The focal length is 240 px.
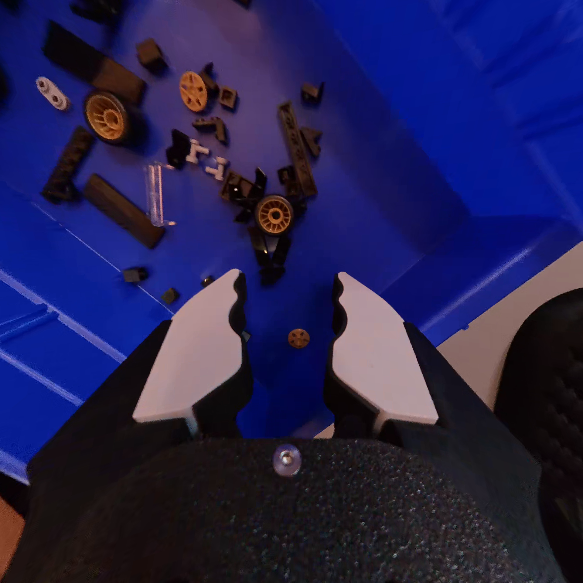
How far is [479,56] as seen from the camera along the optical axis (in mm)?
84

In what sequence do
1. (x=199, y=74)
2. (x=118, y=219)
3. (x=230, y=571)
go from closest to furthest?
(x=230, y=571) < (x=199, y=74) < (x=118, y=219)

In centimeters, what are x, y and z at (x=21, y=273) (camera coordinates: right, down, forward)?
(-13.0, -0.9, 11.8)

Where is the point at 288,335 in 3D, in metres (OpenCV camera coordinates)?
(-0.002, 0.031, 0.174)

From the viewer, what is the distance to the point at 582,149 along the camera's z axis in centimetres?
8.2

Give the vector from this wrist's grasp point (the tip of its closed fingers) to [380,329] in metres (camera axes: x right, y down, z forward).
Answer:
(0.033, 0.023, -0.056)

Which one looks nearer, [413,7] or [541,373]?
[413,7]

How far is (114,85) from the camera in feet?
0.418

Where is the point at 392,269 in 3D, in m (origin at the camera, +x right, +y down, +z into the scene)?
(0.066, -0.014, 0.160)

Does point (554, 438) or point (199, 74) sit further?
point (554, 438)

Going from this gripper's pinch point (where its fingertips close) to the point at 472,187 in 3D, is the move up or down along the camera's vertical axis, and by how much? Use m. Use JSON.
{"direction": "up", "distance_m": 0.047}

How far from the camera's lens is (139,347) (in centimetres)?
7.9

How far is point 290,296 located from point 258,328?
34 millimetres

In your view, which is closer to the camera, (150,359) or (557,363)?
(150,359)

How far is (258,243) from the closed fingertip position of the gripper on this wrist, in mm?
30

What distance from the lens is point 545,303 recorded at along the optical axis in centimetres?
16.6

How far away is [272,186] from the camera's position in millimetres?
146

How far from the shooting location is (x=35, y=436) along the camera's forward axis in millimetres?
88

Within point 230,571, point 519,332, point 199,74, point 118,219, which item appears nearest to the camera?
point 230,571

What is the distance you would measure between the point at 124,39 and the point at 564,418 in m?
0.357

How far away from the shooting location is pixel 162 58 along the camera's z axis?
0.120 m

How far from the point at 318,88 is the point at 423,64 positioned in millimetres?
47

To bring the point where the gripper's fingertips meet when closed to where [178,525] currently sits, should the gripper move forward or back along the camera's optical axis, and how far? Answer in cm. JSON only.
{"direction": "back", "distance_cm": 10.3}

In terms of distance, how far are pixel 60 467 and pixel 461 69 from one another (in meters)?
0.168

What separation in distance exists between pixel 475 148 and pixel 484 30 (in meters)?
0.046

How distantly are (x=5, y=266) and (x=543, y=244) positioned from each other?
24.4 cm

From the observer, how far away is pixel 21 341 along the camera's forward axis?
0.336ft
